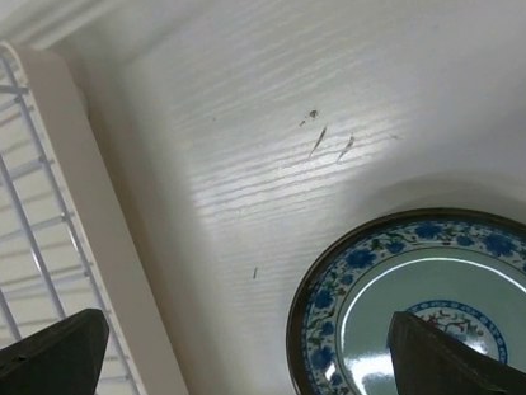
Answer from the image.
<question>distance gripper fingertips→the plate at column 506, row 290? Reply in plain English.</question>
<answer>126mm.</answer>
